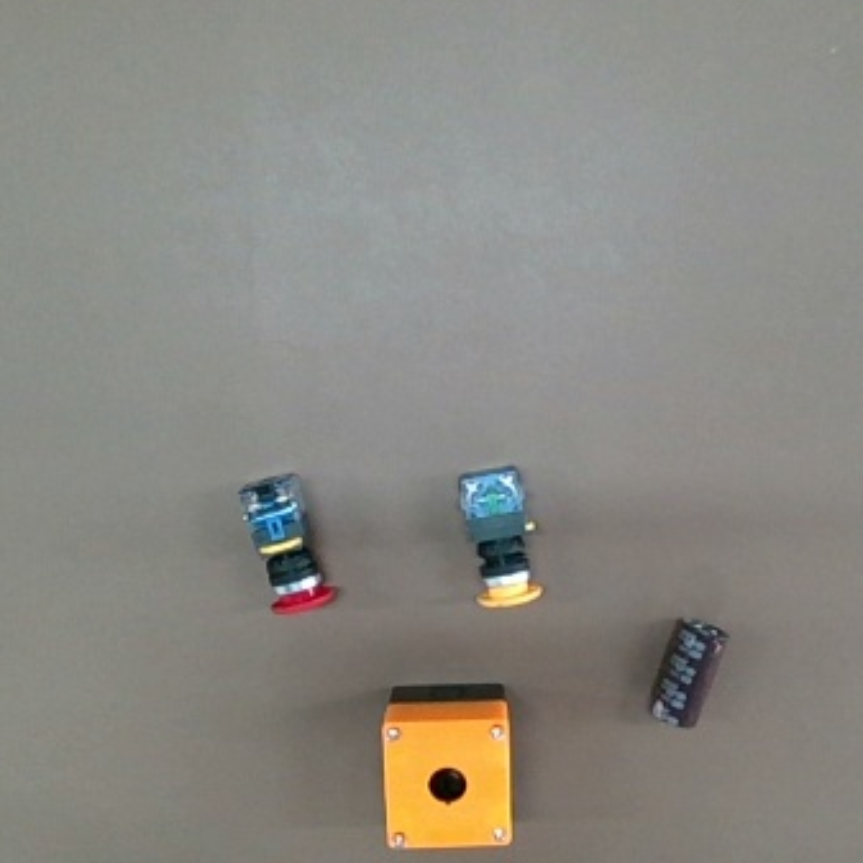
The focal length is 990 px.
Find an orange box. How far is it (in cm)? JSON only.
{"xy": [444, 728], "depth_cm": 56.1}
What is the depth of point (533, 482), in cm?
59.3
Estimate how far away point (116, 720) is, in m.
0.617
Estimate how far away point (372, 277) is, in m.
0.566
